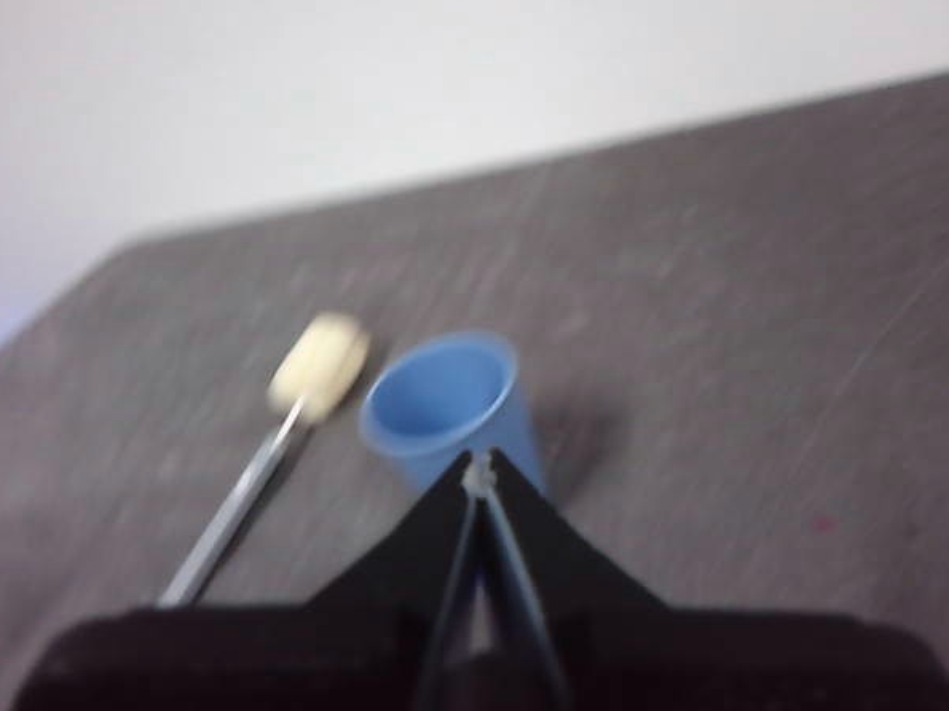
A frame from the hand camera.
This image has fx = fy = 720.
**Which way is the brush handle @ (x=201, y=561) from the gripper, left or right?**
I'd say left.

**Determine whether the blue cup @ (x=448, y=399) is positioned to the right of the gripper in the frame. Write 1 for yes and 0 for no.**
0

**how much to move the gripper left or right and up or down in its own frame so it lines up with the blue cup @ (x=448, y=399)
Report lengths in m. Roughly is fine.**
Move the gripper 0.02 m to the left and 0.11 m down.

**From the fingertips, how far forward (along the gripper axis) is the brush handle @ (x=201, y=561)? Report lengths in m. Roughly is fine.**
0.26 m more.

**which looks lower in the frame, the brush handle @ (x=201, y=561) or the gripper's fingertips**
The brush handle @ (x=201, y=561) is lower in the frame.

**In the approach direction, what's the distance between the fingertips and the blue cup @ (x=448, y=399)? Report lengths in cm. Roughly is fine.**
I'd say 25 cm.

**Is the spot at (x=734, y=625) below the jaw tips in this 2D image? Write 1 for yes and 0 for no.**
1.

